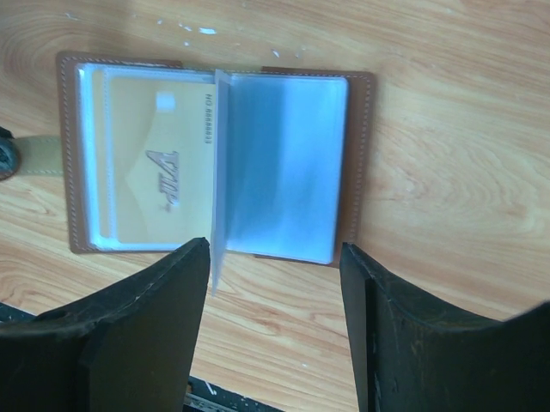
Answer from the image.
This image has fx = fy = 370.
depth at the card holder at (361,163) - 19 cm
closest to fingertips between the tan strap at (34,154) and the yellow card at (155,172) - the yellow card
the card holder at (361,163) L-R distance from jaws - right: 4 cm
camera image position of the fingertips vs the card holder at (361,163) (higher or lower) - lower
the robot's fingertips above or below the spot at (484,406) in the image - above
